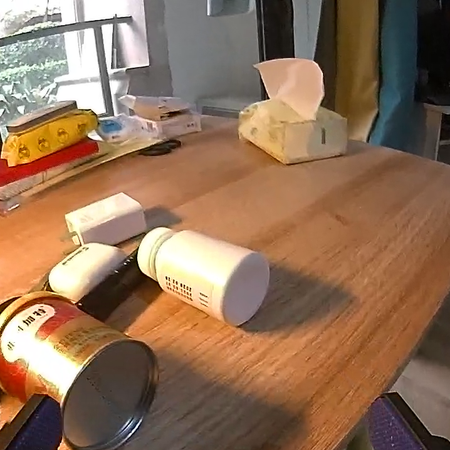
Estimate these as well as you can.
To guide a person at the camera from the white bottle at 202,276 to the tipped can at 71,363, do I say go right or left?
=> Left
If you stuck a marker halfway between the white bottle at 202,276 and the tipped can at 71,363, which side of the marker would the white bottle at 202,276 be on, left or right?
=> Right
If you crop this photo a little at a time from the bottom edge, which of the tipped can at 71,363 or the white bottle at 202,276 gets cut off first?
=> The tipped can
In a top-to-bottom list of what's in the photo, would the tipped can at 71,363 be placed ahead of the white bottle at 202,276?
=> No
